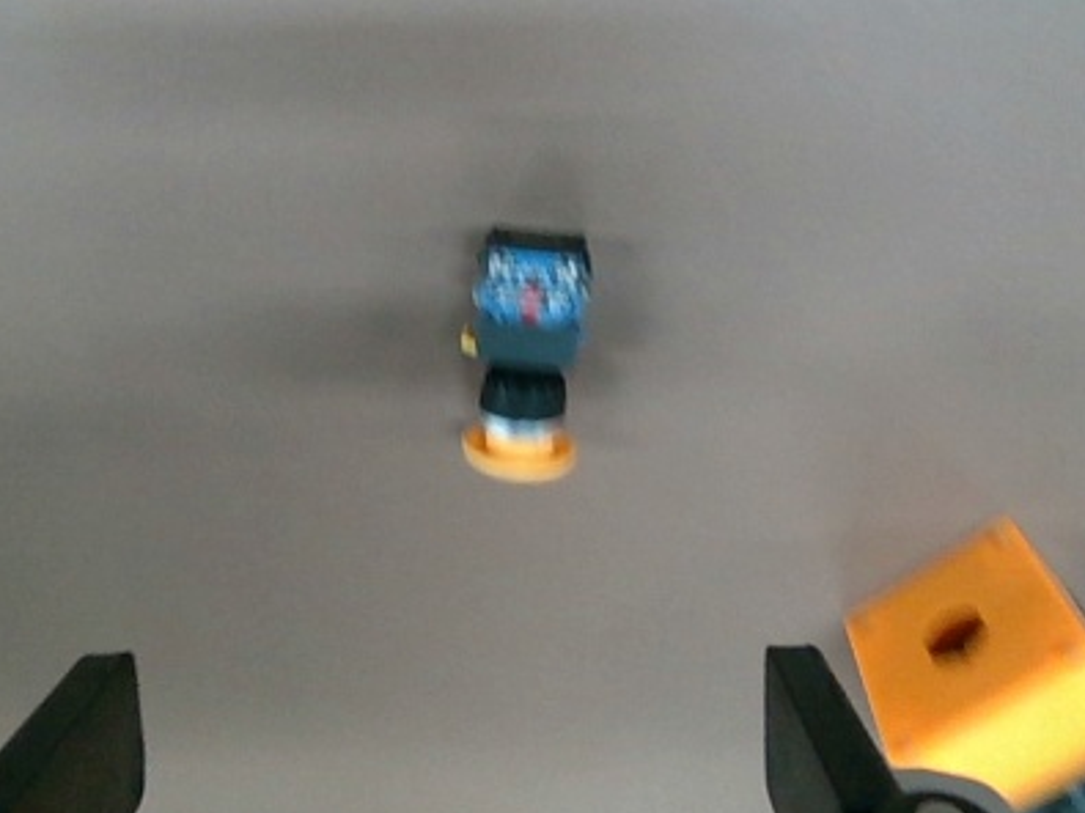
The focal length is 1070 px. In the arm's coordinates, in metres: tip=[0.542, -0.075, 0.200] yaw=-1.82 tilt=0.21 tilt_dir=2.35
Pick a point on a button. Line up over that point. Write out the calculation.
Button: at (526, 355)
Where the gripper would land: (543, 305)
Gap right in the image ≈ -0.006 m
Gap up in the image ≈ -0.017 m
Image right, in the arm's axes = (cos(yaw), sin(yaw)) = (cos(-1.82), sin(-1.82)) = (-0.247, -0.969)
Image up, in the arm's axes = (-sin(yaw), cos(yaw)) = (0.969, -0.247)
Move = gap right × image right + gap up × image up = -0.006 × (-0.247, -0.969) + (-0.017) × (0.969, -0.247) = (-0.015, 0.010) m
Goal = tip + move = (0.542, -0.075) + (-0.015, 0.010) = (0.527, -0.065) m
Distance to move = √((-0.015)² + 0.010²) = 0.018 m
Lined up already (within 0.02 m)? 0.018 < 0.02, so yes
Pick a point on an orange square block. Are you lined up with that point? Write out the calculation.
Orange square block: at (995, 663)
Where the gripper would land: (543, 305)
Gap right in the image ≈ 0.141 m
Gap up in the image ≈ -0.105 m
Image right, in the arm's axes = (cos(yaw), sin(yaw)) = (cos(-1.82), sin(-1.82)) = (-0.247, -0.969)
Image up, in the arm's axes = (-sin(yaw), cos(yaw)) = (0.969, -0.247)
Move = gap right × image right + gap up × image up = 0.141 × (-0.247, -0.969) + (-0.105) × (0.969, -0.247) = (-0.137, -0.111) m
Goal = tip + move = (0.542, -0.075) + (-0.137, -0.111) = (0.405, -0.186) m
Distance to move = √((-0.137)² + (-0.111)²) = 0.176 m
Lined up (within 0.02 m)? 0.176 ≥ 0.02, so no
